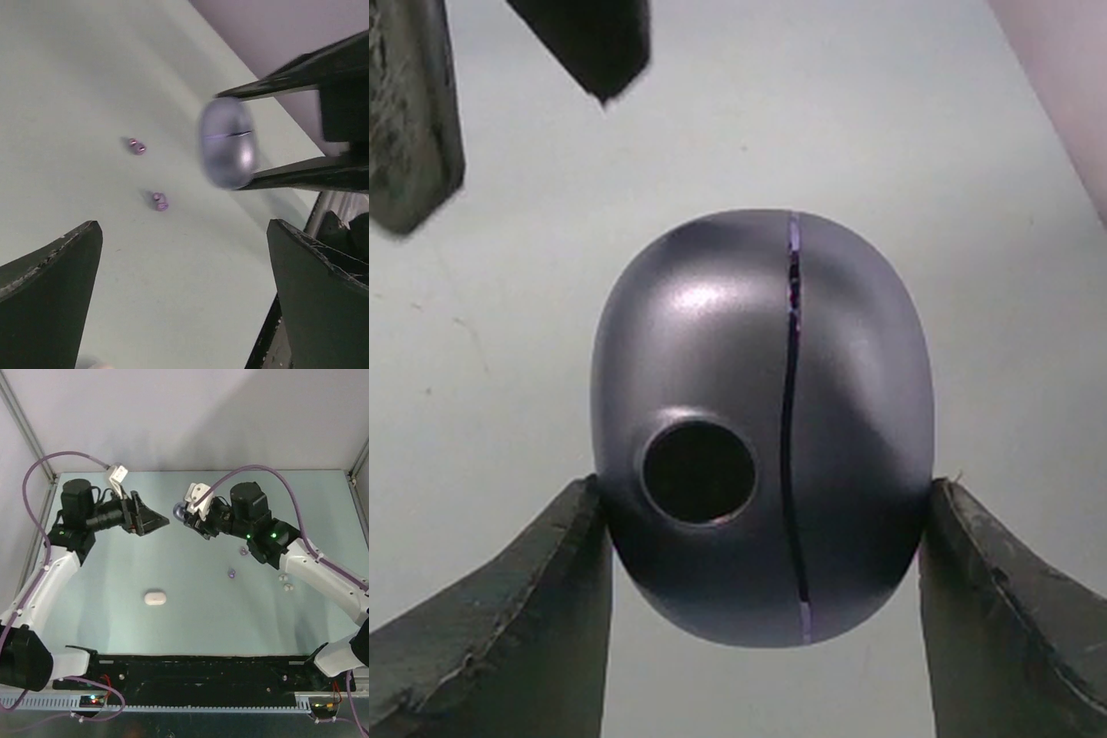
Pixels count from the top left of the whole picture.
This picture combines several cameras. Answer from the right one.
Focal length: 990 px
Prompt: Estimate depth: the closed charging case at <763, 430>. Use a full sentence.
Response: From where the picture was taken, the closed charging case at <763, 430> is about 5 in away.

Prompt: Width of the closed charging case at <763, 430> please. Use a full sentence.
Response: The closed charging case at <763, 430> is roughly 2 in across.

